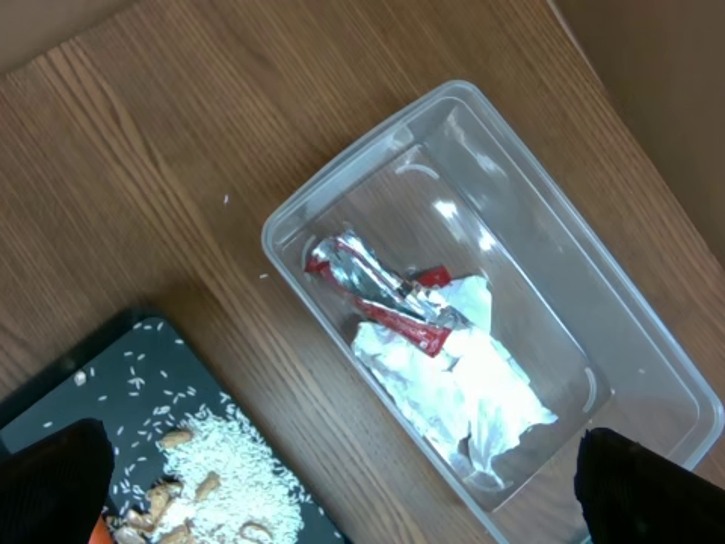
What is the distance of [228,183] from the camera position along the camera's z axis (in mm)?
406

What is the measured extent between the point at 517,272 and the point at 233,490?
30.1 centimetres

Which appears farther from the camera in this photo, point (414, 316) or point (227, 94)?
point (227, 94)

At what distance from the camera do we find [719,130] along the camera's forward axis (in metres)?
0.414

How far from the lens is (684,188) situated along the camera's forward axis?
0.471 m

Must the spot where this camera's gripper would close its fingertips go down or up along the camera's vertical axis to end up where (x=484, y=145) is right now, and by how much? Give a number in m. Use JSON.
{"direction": "up", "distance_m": 0.127}

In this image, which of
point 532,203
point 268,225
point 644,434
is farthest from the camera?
point 644,434

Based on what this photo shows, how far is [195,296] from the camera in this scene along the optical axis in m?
0.394

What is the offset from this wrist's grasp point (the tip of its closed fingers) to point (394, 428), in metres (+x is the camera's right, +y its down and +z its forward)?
(0.031, 0.098, 0.318)

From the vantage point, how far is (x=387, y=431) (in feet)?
1.352

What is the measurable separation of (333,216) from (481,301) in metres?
0.145

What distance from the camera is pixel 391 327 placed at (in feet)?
1.260

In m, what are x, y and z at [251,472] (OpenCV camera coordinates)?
(-0.088, 0.159, 0.385)

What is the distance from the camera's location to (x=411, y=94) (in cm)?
44.1

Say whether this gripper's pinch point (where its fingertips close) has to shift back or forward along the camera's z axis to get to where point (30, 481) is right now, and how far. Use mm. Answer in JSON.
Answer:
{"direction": "back", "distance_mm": 25}

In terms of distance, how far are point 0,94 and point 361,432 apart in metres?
0.401

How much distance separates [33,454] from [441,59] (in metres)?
0.453

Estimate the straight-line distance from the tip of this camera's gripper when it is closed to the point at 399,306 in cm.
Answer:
27.8

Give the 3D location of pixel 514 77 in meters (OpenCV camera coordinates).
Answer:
(0.141, -0.181, 0.460)

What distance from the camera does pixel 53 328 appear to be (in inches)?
14.71

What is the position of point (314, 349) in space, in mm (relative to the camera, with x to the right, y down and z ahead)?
(-40, 65, 407)

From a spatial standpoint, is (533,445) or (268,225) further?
(533,445)

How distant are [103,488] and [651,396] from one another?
0.419 metres

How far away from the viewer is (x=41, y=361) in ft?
1.215

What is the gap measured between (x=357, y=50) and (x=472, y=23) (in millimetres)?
114

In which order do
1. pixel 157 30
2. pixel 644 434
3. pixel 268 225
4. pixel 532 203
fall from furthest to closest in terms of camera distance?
pixel 644 434, pixel 157 30, pixel 532 203, pixel 268 225

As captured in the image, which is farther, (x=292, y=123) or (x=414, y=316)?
(x=292, y=123)
